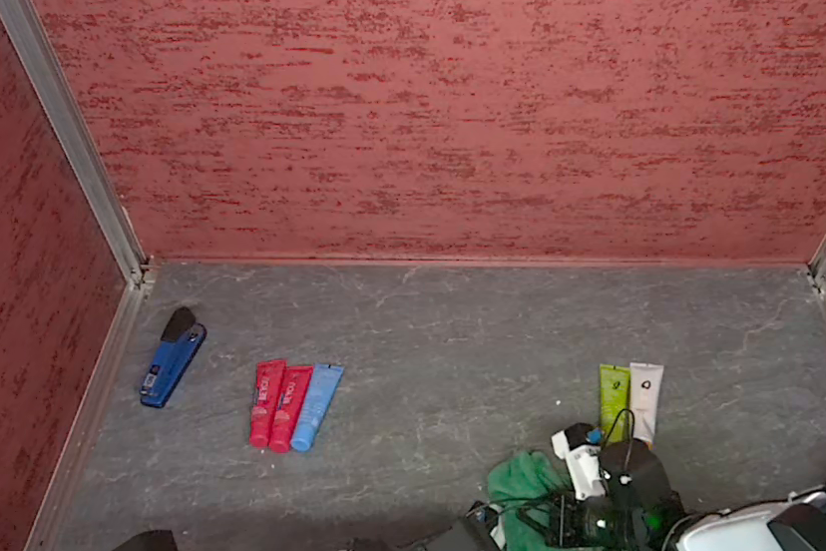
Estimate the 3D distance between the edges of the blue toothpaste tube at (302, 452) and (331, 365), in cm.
14.7
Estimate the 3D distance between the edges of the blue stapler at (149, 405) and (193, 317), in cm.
14.8
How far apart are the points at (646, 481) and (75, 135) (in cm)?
91.1
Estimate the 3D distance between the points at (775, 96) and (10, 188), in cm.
103.8
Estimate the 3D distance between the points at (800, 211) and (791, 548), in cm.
82.2
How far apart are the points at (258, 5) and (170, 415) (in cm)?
57.7
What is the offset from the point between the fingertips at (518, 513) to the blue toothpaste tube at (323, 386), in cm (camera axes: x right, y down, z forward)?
-27.4, -15.6, 12.2
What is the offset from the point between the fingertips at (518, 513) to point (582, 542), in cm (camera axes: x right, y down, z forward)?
6.6, 1.1, -9.1
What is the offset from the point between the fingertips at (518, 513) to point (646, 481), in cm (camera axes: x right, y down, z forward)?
11.8, -7.9, -18.1
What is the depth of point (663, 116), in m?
1.035
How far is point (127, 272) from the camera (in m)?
1.248
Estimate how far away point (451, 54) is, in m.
0.961
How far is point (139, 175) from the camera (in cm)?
112.8
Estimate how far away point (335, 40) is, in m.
0.946
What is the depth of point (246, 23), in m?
0.930
